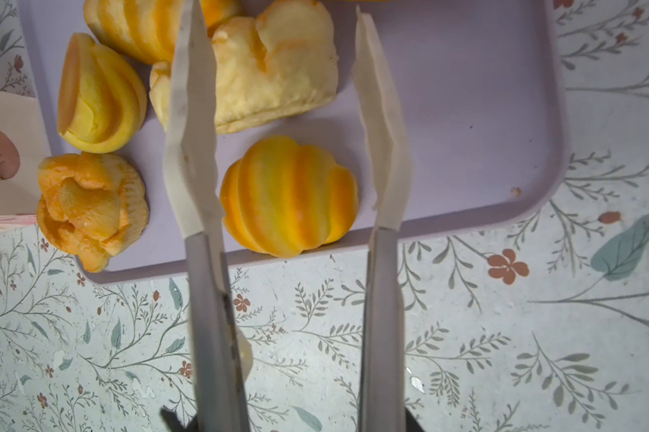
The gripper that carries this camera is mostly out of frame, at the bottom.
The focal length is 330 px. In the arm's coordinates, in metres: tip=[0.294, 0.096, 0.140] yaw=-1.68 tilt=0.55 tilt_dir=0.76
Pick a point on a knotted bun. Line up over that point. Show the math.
Knotted bun: pixel (91, 206)
Spot straight below the gripper: (387, 297)
Gap right in the picture ~ -0.204 m
Gap up in the picture ~ 0.053 m
Picture right, in the arm's axes = (cos(yaw), sin(yaw)) = (cos(-1.68), sin(-1.68)) = (-0.109, -0.994)
Picture up, in the arm's axes = (-sin(yaw), cos(yaw)) = (0.994, -0.109)
Move = gap right * picture right + gap up * picture up = -0.204 * (-0.109, -0.994) + 0.053 * (0.994, -0.109) = (0.075, 0.197) m
Target = tip + move = (0.294, 0.096) + (0.075, 0.197) = (0.369, 0.293) m
Distance to move = sqrt(0.075**2 + 0.197**2) = 0.211 m
Lined up already (within 0.02 m)? 0.211 >= 0.02, so no
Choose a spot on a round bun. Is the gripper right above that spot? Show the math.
Round bun: pixel (100, 93)
Spot straight below the gripper: (387, 297)
Gap right in the picture ~ -0.169 m
Gap up in the picture ~ 0.119 m
Picture right, in the arm's axes = (cos(yaw), sin(yaw)) = (cos(-1.68), sin(-1.68)) = (-0.109, -0.994)
Picture up, in the arm's axes = (-sin(yaw), cos(yaw)) = (0.994, -0.109)
Move = gap right * picture right + gap up * picture up = -0.169 * (-0.109, -0.994) + 0.119 * (0.994, -0.109) = (0.137, 0.155) m
Target = tip + move = (0.294, 0.096) + (0.137, 0.155) = (0.431, 0.251) m
Distance to move = sqrt(0.137**2 + 0.155**2) = 0.207 m
Lined up (within 0.02 m)? 0.207 >= 0.02, so no
